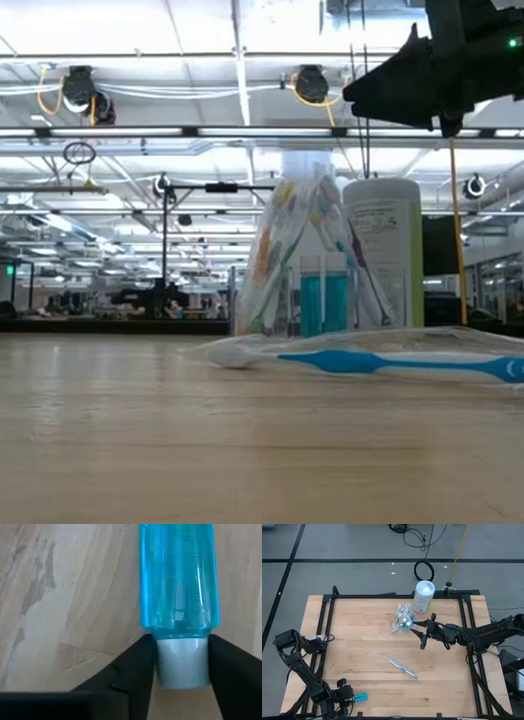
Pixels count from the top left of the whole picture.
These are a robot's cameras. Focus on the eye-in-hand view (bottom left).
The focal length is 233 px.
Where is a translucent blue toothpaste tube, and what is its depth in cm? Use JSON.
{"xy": [178, 563], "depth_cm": 9.5}
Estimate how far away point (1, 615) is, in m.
0.097
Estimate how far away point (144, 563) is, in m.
0.100
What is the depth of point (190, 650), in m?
0.091
